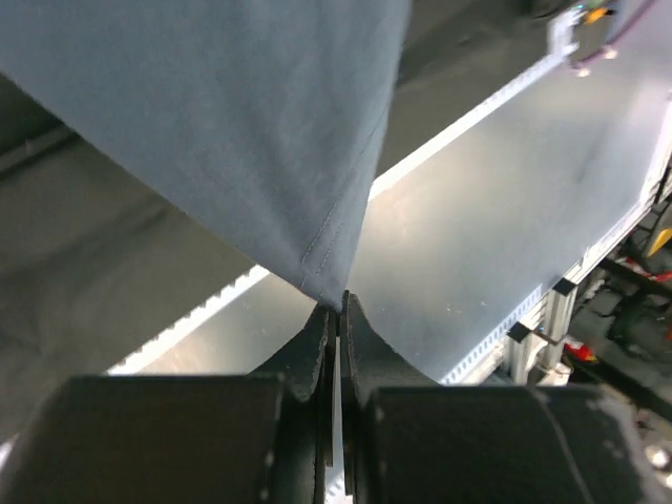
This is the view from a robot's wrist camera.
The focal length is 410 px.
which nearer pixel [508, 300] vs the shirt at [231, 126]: The shirt at [231, 126].
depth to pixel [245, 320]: 282 millimetres.
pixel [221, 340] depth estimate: 276 millimetres.
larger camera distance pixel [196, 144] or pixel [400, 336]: Pixel [400, 336].
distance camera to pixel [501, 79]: 328 millimetres.
